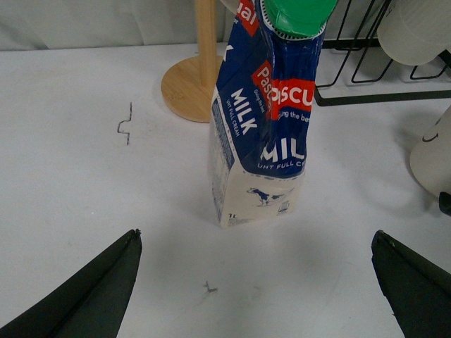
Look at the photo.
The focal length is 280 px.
Q: In image coordinates where x increases rightward, what sign, positive or negative, does the horizontal displacement from the cup to the green cap near (298, 17) have?
A: Negative.
Q: To grab the cup, should the operator jog the gripper to the right or left, as seen in the camera image?
A: Right.
Q: If the cup and the green cap near (298, 17) were slid sideways until both sat on one line of sight from the camera, which would be hidden behind the other, the cup or the green cap near (298, 17)?
A: The cup.
Q: Pulled directly away from the camera, would the green cap near (298, 17) lead the way ahead of the cup?
A: No.
